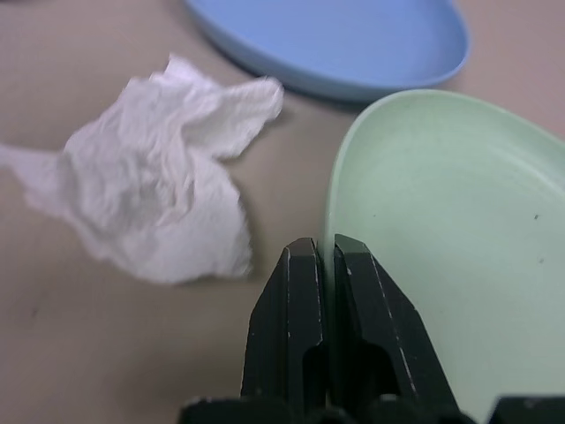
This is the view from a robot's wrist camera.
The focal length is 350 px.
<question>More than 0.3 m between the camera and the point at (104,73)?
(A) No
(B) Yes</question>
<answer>A</answer>
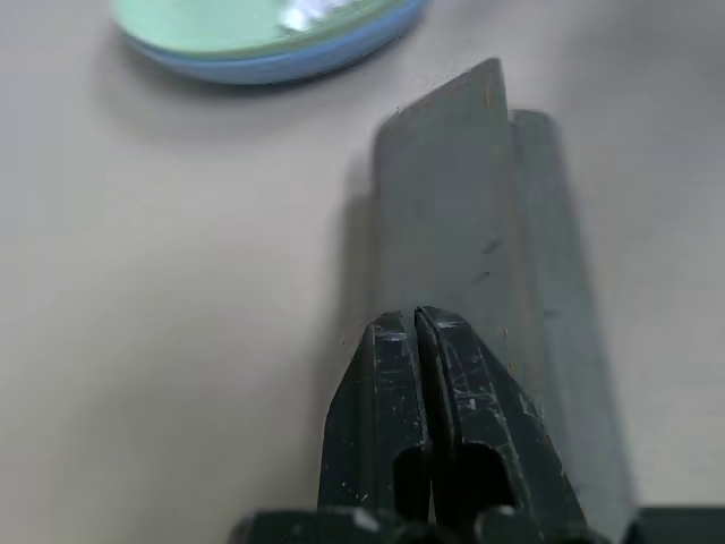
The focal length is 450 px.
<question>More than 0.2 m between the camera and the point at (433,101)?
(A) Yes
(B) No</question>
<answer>B</answer>
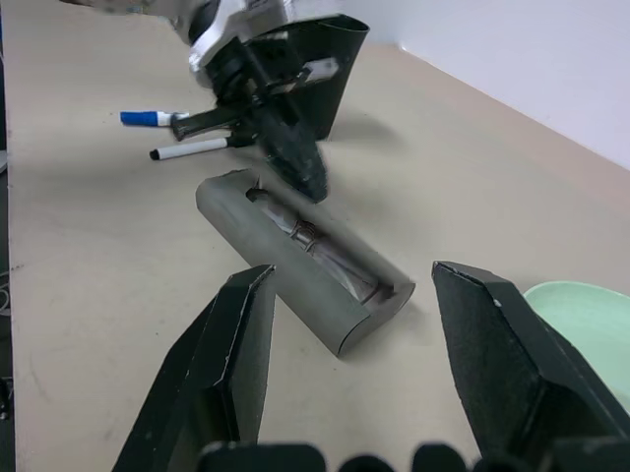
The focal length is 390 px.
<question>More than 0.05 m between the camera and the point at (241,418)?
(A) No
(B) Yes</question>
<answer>B</answer>
